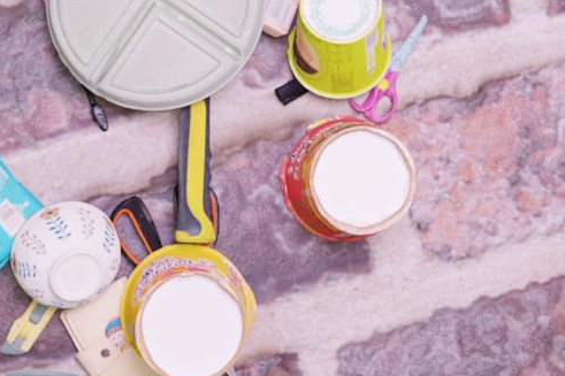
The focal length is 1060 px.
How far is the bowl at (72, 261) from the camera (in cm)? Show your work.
Edge pixels: (10, 254), (120, 254)
Actual size across the view ≈ 11.2 cm
Size in the image = 120 - 10 = 110 px
Distance = focal length × actual size / size in the image = 1060 × 11.2 / 110 = 107.9 cm
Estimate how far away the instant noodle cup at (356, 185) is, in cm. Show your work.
Edge pixels: (279, 178), (416, 178)
Actual size across the view ≈ 14.3 cm
Size in the image = 416 - 279 = 137 px
Distance = focal length × actual size / size in the image = 1060 × 14.3 / 137 = 110.6 cm
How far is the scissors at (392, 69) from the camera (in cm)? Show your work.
Edge pixels: (427, 18), (351, 106)
Actual size across the view ≈ 12.8 cm
Size in the image = √((427 - 351)² + (106 - 18)²) = 116 px
Distance = focal length × actual size / size in the image = 1060 × 12.8 / 116 = 117.0 cm
